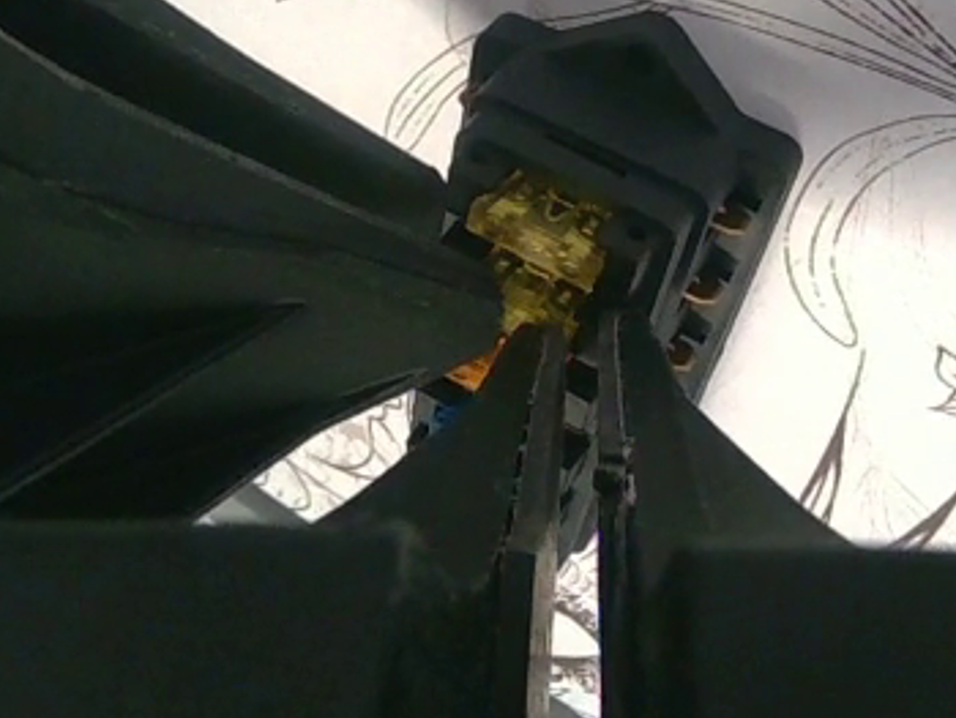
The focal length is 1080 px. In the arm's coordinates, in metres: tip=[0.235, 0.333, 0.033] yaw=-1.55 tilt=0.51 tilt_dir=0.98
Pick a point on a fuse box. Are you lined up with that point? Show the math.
Fuse box: pixel (624, 126)
Going straight down, the gripper lands at: (651, 200)
Offset right in the picture ≈ 0.002 m
Offset up in the picture ≈ 0.023 m
Picture right, in the arm's axes = (cos(yaw), sin(yaw)) = (cos(-1.55), sin(-1.55)) = (0.021, -1.000)
Picture up, in the arm's axes = (-sin(yaw), cos(yaw)) = (1.000, 0.021)
Move = offset right × picture right + offset up × picture up = 0.002 × (0.021, -1.000) + 0.023 × (1.000, 0.021) = (0.023, -0.002) m
Target = tip + move = (0.235, 0.333) + (0.023, -0.002) = (0.258, 0.331) m
Distance to move = √(0.023² + (-0.002)²) = 0.023 m
Lined up (within 0.02 m)? 0.023 ≥ 0.02, so no
